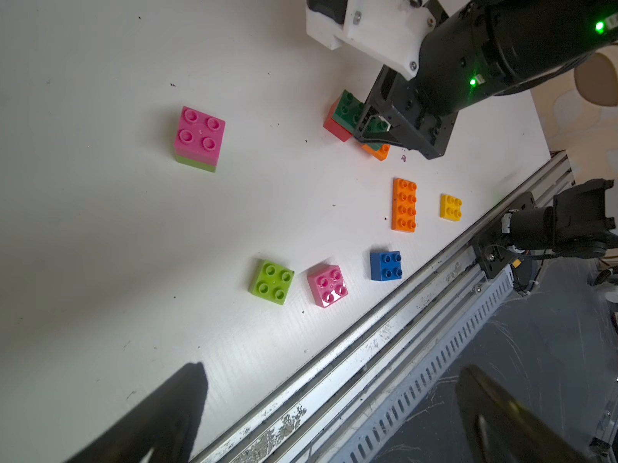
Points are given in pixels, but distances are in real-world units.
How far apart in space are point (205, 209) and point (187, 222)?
0.018m

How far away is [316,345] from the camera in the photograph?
27.2 cm

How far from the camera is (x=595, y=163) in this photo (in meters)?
0.511

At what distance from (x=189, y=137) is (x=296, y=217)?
0.117 meters

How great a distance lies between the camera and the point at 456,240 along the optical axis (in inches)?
14.57

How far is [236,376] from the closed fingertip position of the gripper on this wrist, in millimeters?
179

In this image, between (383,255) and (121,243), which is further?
(383,255)

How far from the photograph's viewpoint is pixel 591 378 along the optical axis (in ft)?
1.614

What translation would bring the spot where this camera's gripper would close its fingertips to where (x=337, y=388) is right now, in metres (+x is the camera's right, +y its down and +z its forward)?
(0.024, 0.108, 0.181)

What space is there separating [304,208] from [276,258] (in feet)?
0.190

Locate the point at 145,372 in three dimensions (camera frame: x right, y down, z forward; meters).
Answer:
(-0.128, 0.105, 0.216)

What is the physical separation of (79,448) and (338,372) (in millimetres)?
211

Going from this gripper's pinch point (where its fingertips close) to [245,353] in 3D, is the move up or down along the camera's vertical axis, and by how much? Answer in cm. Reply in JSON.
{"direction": "down", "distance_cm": 5.6}

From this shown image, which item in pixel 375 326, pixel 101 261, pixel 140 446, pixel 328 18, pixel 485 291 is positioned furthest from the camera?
pixel 485 291

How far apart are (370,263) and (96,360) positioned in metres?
0.259

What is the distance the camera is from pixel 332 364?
277 mm

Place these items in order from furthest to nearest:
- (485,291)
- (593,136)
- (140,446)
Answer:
(593,136)
(485,291)
(140,446)

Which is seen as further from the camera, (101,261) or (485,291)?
(485,291)

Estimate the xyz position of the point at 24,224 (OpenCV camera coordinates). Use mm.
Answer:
(-198, -5, 197)

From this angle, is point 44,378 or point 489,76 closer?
point 489,76

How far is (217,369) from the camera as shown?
0.235m

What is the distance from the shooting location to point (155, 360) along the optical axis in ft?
0.718

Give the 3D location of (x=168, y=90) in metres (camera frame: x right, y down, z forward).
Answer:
(-0.123, -0.117, 0.239)

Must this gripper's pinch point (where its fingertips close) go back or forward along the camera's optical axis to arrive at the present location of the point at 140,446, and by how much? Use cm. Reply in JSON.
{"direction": "back", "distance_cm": 2.7}

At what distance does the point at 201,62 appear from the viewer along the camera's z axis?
9.91 inches

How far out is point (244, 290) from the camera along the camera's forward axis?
0.249 meters

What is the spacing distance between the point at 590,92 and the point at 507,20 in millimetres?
583
